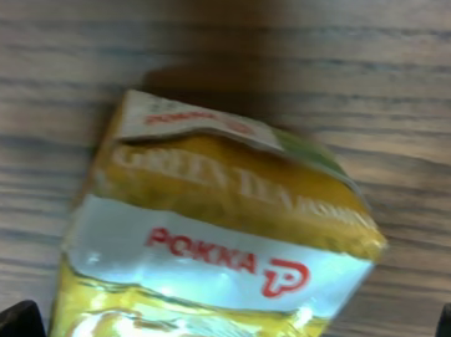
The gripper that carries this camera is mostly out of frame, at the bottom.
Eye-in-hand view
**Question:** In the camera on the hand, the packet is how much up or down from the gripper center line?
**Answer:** Up 3.2 centimetres

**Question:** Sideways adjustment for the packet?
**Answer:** Left 0.2 centimetres

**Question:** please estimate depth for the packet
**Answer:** Approximately 6.8 centimetres

